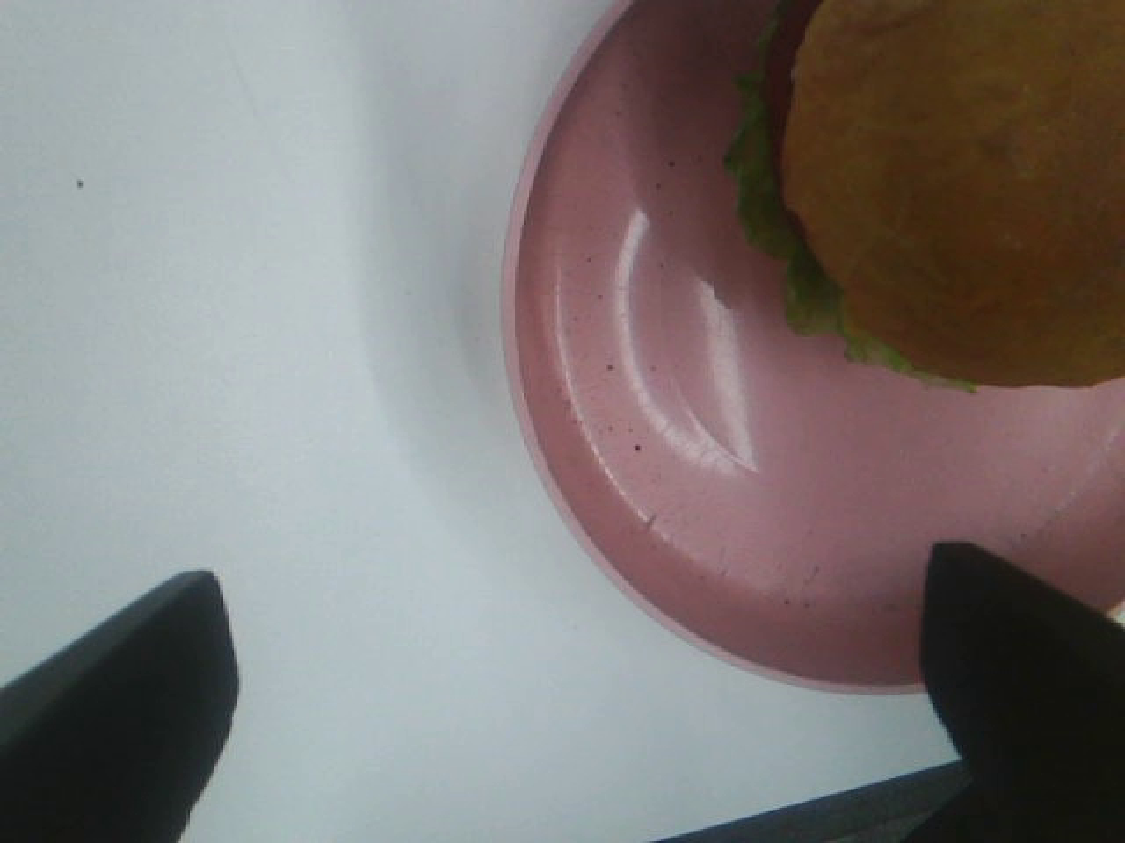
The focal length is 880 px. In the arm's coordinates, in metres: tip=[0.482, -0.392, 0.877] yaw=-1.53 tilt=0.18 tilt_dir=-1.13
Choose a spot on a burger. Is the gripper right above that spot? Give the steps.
Burger: pixel (927, 153)
Going straight down, the gripper lands at: (480, 376)
Gap right in the picture ~ 0.068 m
Gap up in the picture ~ 0.060 m
Picture right, in the arm's axes = (cos(yaw), sin(yaw)) = (cos(-1.53), sin(-1.53)) = (0.041, -0.999)
Picture up, in the arm's axes = (-sin(yaw), cos(yaw)) = (0.999, 0.041)
Move = gap right * picture right + gap up * picture up = 0.068 * (0.041, -0.999) + 0.060 * (0.999, 0.041) = (0.063, -0.065) m
New position = tip + move = (0.482, -0.392) + (0.063, -0.065) = (0.545, -0.457) m
Distance to move = sqrt(0.063**2 + (-0.065)**2) = 0.091 m
Lined up (within 0.02 m)? 0.091 >= 0.02, so no
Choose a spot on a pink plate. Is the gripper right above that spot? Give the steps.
Pink plate: pixel (763, 487)
Going straight down, the gripper lands at: (480, 376)
Gap right in the picture ~ 0.079 m
Gap up in the picture ~ -0.033 m
Picture right, in the arm's axes = (cos(yaw), sin(yaw)) = (cos(-1.53), sin(-1.53)) = (0.041, -0.999)
Picture up, in the arm's axes = (-sin(yaw), cos(yaw)) = (0.999, 0.041)
Move = gap right * picture right + gap up * picture up = 0.079 * (0.041, -0.999) + (-0.033) * (0.999, 0.041) = (-0.030, -0.080) m
New position = tip + move = (0.482, -0.392) + (-0.030, -0.080) = (0.452, -0.472) m
Distance to move = sqrt((-0.030)**2 + (-0.080)**2) = 0.085 m
Lined up (within 0.02 m)? 0.085 >= 0.02, so no
